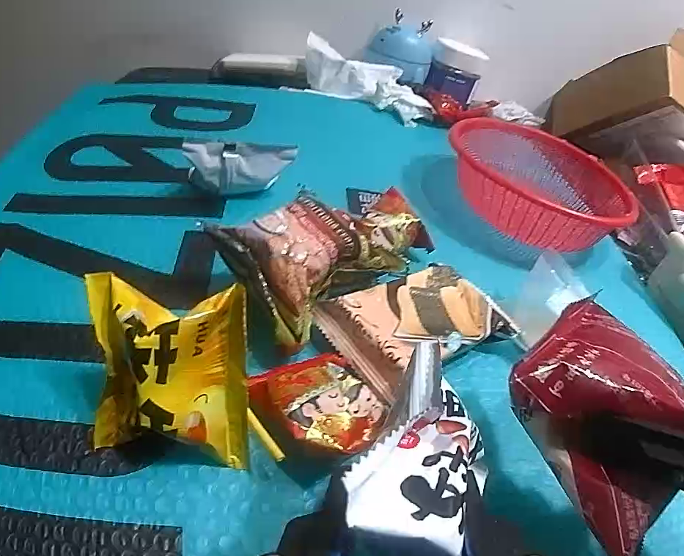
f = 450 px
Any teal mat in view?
Yes

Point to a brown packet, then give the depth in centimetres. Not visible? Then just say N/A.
290,251, 21 cm

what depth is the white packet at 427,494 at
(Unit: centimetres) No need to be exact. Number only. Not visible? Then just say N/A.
9

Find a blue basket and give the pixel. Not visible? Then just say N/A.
N/A

